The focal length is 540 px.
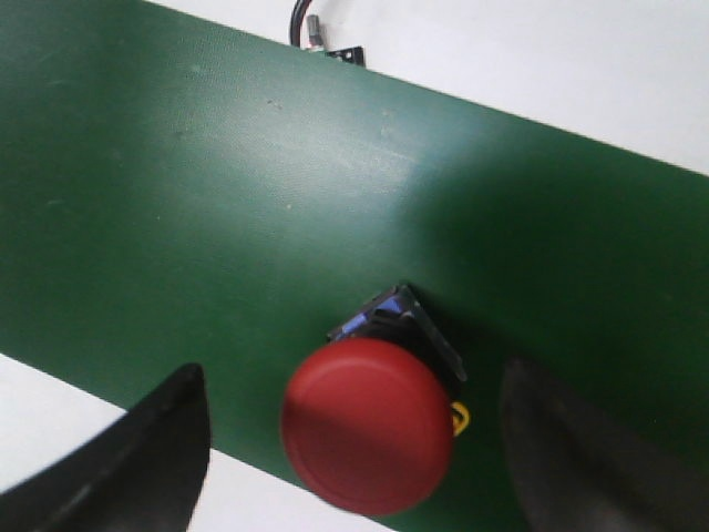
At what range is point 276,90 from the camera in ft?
0.624

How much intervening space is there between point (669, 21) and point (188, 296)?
22.4cm

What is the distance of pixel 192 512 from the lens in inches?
4.03

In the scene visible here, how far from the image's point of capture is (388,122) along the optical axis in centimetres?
18.4

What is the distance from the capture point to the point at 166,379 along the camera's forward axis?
4.12 inches

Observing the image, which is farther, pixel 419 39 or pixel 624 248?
pixel 419 39

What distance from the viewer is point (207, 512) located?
0.938 ft

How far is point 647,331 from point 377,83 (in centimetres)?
11.8

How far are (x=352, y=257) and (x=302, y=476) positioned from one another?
3.29 inches

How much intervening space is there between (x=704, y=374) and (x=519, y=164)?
87mm

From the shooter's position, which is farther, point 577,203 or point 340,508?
point 577,203

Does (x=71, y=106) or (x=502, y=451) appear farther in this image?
(x=71, y=106)

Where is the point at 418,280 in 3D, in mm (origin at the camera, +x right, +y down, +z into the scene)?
(23, 9, 186)

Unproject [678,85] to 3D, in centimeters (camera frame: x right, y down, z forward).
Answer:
(13.6, -6.9, 22.8)

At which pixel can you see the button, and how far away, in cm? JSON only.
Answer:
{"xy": [370, 422], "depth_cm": 11.7}

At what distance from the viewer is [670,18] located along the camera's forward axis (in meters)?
0.228

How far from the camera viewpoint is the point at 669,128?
0.229m

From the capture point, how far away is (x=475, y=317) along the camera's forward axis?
0.183m
